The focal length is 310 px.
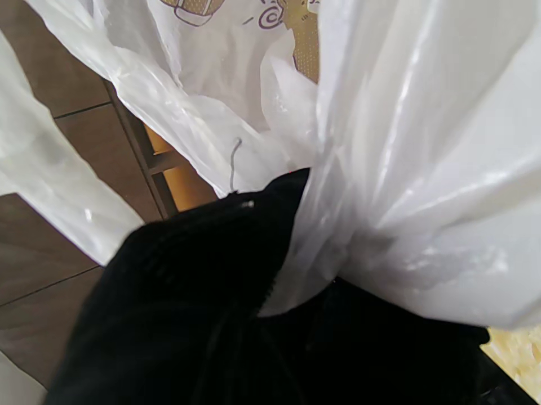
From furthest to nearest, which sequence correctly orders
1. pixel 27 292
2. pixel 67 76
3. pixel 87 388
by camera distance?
pixel 27 292 > pixel 67 76 > pixel 87 388

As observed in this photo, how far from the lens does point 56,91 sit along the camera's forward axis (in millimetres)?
369

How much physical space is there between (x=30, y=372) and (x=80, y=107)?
0.45 metres

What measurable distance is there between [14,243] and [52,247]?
4.6 centimetres

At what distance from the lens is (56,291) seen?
463 millimetres

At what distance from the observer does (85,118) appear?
39.8 centimetres

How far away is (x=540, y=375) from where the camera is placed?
0.42 metres

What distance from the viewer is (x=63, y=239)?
0.44 m

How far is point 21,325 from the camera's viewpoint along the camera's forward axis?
1.501 feet

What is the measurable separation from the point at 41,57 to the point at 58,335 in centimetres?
42.5

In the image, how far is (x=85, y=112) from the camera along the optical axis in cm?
39.5

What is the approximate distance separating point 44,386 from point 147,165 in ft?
1.43

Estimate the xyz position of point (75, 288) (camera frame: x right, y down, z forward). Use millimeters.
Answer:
(-313, 139, 476)

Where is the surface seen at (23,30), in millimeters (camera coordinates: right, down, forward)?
(-274, -191, 328)

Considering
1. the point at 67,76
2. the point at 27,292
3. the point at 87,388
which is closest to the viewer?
the point at 87,388

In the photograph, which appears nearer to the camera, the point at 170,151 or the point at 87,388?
the point at 87,388

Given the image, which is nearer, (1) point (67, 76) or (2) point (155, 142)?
(1) point (67, 76)

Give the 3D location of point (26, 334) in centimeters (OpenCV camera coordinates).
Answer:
(-38.9, 21.2, 46.6)

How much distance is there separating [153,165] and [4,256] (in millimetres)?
242

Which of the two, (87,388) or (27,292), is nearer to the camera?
(87,388)

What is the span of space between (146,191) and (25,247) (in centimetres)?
18.4

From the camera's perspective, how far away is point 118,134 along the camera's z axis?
423 millimetres

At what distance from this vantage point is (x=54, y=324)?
481mm
